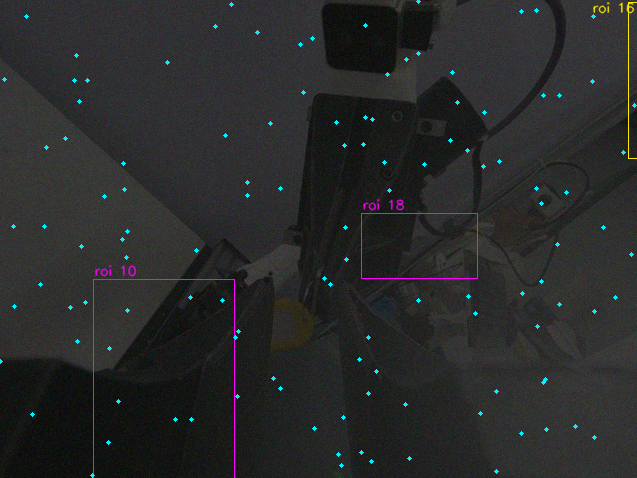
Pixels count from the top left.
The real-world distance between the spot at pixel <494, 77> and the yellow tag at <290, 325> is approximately 697 mm.
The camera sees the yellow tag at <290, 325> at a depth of 163 mm.
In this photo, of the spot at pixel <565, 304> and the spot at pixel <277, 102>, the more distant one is the spot at pixel <565, 304>.
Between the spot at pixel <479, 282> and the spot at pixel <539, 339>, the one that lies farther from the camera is the spot at pixel <539, 339>.
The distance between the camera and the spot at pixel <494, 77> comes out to 685 mm.
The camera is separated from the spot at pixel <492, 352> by 756 mm.
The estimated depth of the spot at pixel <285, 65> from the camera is 710 mm.
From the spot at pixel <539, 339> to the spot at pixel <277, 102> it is 2492 mm.
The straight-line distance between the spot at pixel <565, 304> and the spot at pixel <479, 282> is 2432 mm.
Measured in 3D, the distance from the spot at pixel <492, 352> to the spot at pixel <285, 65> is 669 mm.
